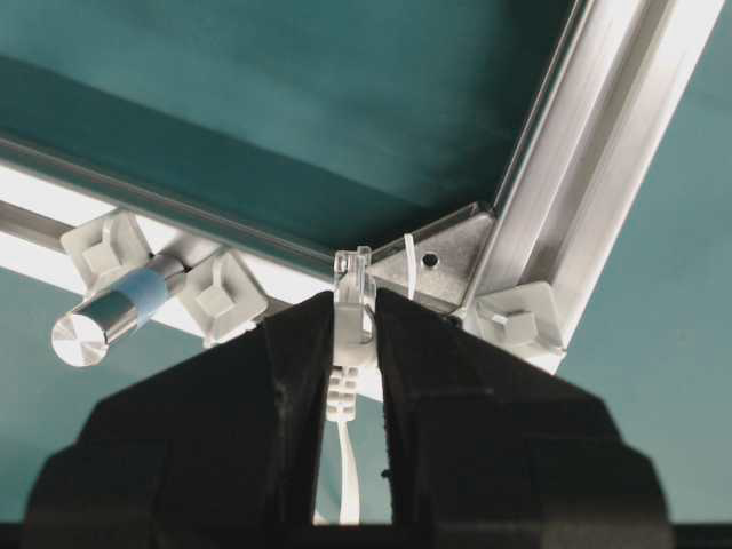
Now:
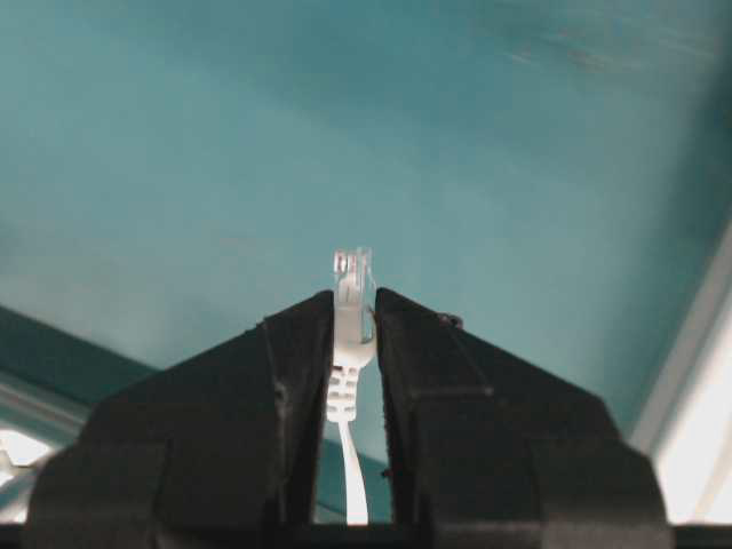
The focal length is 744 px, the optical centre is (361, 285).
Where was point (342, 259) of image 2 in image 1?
moved
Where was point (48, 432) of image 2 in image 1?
out of view
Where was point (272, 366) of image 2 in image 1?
on the gripper
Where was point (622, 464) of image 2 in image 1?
on the gripper
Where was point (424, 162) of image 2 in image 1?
out of view
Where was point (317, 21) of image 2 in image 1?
out of view
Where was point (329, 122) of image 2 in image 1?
out of view
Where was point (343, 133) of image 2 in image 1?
out of view
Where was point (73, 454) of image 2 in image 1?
on the gripper
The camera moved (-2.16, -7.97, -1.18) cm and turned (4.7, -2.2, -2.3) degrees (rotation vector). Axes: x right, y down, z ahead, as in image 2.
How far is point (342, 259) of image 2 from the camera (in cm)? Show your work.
Match in image 1: it moved, so can't triangulate
Depth: about 16.2 cm
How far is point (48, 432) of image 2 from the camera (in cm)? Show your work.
Match in image 1: out of view, so can't triangulate
Depth: about 22.8 cm
